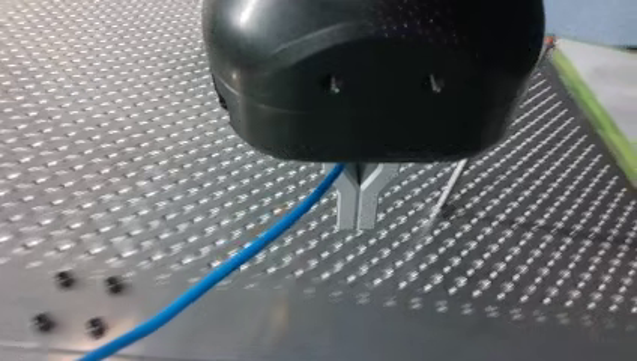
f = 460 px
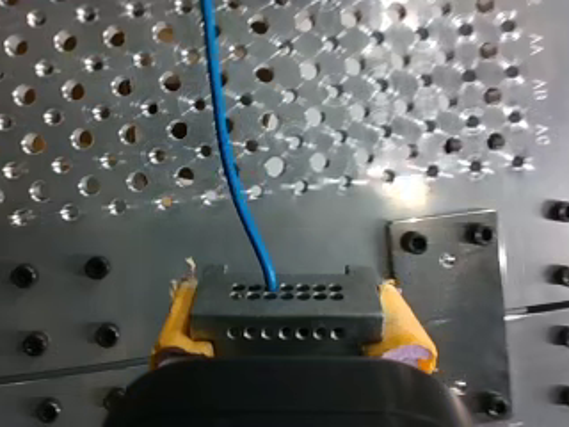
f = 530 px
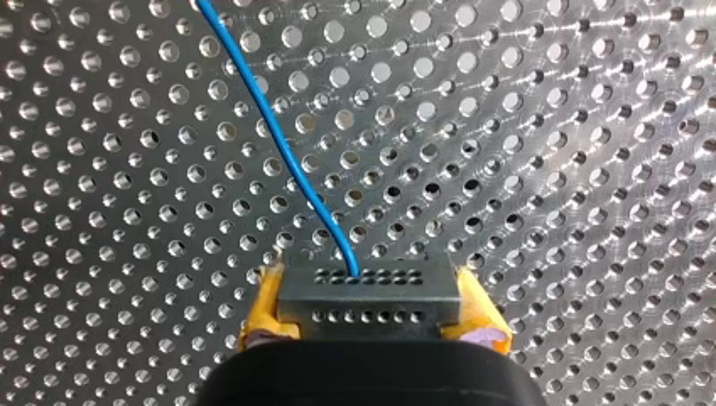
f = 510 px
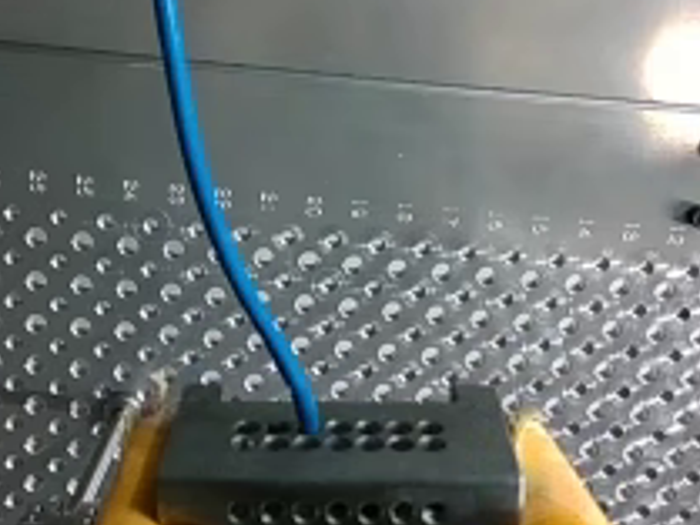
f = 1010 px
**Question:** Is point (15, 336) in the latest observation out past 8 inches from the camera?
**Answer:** yes

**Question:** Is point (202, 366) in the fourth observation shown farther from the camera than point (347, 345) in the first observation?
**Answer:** yes

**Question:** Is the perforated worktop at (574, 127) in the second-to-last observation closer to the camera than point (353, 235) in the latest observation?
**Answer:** yes

